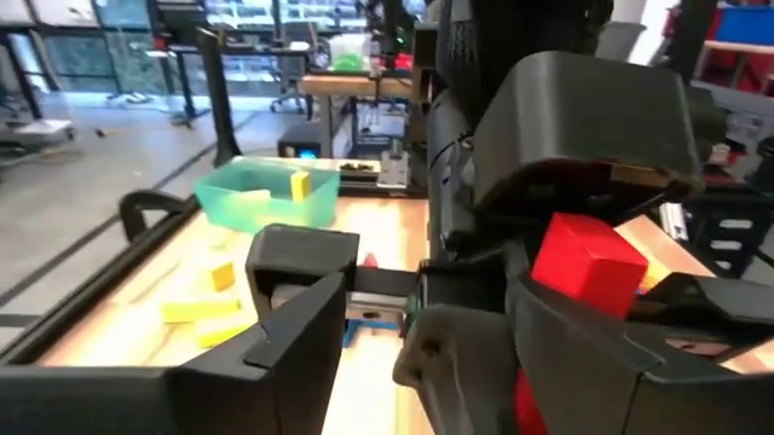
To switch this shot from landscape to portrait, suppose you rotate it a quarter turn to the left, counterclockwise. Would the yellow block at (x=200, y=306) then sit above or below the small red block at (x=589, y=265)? Below
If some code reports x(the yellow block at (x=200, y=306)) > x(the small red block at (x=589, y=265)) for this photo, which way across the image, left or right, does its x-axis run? Left
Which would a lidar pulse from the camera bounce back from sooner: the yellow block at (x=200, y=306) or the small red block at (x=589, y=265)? The small red block
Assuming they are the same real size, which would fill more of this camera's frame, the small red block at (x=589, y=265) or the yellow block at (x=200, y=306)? The small red block
